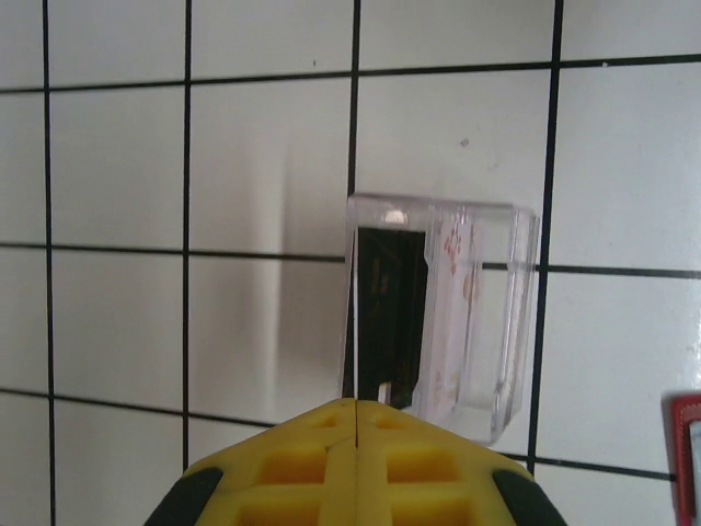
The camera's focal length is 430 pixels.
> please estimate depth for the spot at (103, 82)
Roughly 26.4 cm.
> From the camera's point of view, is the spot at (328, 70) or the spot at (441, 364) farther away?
The spot at (328, 70).
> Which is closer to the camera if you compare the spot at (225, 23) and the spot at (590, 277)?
The spot at (590, 277).
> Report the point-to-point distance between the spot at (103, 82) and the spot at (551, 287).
Roughly 28.5 cm.
